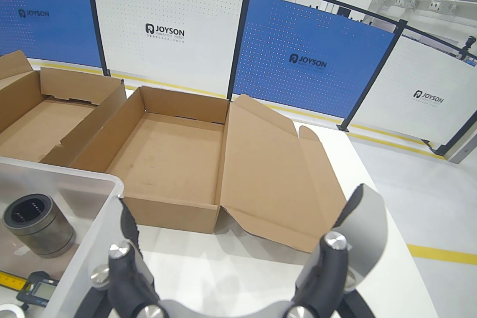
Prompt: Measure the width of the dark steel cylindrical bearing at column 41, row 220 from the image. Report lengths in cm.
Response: 4.9 centimeters

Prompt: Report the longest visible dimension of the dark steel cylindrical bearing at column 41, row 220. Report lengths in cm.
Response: 8.4 centimeters

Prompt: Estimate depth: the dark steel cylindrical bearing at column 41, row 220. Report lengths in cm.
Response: 20.6 centimeters

